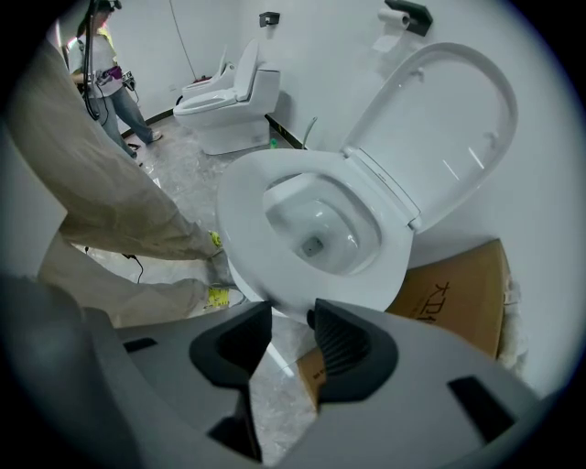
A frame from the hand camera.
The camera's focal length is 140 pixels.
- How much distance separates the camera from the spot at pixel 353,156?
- About 16.1 in.
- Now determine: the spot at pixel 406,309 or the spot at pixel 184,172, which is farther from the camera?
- The spot at pixel 184,172.
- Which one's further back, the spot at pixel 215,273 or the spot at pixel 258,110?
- The spot at pixel 258,110.
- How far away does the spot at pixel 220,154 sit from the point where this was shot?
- About 37.6 in.
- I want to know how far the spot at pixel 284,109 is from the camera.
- About 37.5 in.
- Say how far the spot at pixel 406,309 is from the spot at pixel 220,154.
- About 58.2 in.
